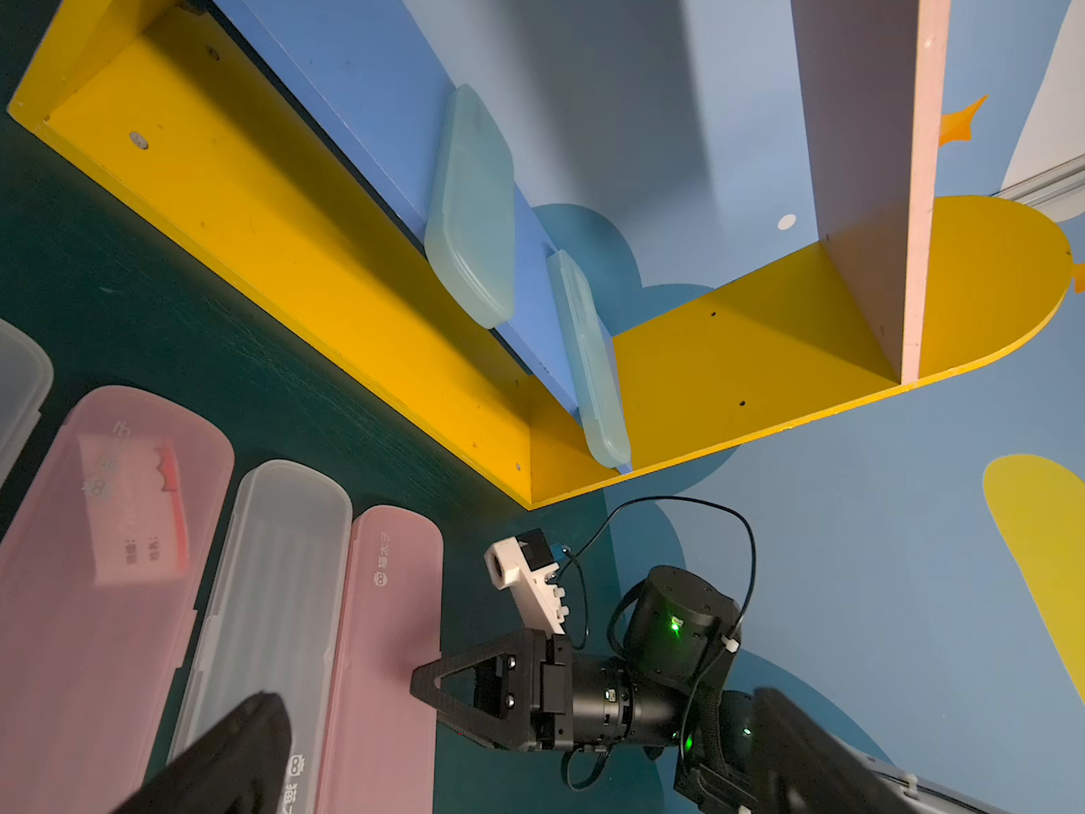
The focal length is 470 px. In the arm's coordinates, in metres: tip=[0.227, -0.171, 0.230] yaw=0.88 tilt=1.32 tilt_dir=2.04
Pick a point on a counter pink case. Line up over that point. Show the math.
Counter pink case: pixel (30, 731)
Going straight down, the gripper lands at: (81, 747)
Error right in the picture ≈ -0.019 m
Error up in the picture ≈ 0.004 m
Picture right, in the arm's axes = (cos(yaw), sin(yaw)) = (cos(0.88), sin(0.88)) = (0.637, 0.771)
Picture up, in the arm's axes = (-sin(yaw), cos(yaw)) = (-0.771, 0.637)
Move = error right * picture right + error up * picture up = -0.019 * (0.637, 0.771) + 0.004 * (-0.771, 0.637) = (-0.015, -0.012) m
Goal = tip + move = (0.227, -0.171) + (-0.015, -0.012) = (0.212, -0.183) m
Distance to move = sqrt((-0.015)^2 + (-0.012)^2) = 0.019 m
Lined up already (within 0.02 m)? 0.019 < 0.02, so yes
